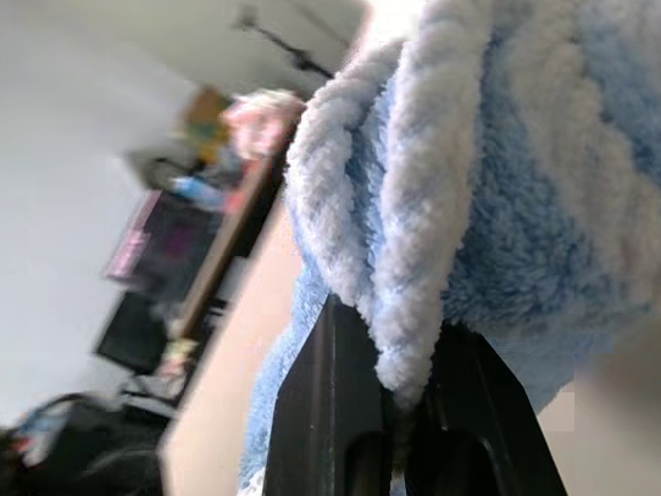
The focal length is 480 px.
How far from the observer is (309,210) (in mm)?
69

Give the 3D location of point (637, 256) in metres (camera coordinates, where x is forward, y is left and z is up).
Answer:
(0.064, -0.041, -0.001)

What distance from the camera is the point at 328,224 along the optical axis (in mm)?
68

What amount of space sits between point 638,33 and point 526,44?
0.047ft

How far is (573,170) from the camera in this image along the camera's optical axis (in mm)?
64

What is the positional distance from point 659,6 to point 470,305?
47 millimetres

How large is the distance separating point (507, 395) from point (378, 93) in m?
0.046

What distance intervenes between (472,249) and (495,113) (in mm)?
19

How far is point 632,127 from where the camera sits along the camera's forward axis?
6.5 centimetres

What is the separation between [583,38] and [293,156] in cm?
4.5

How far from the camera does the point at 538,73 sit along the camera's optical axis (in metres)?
0.067

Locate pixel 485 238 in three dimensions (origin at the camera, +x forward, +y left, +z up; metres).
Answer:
(0.067, -0.022, 0.001)

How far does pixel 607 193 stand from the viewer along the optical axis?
0.063m

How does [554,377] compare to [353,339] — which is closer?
[353,339]

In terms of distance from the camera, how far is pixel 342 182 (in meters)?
0.069

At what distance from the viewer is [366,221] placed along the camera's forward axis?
0.220ft

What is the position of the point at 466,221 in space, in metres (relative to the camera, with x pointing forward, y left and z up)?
(0.060, -0.017, 0.003)

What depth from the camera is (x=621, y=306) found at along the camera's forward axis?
2.59 inches

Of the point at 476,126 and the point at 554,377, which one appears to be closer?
the point at 476,126
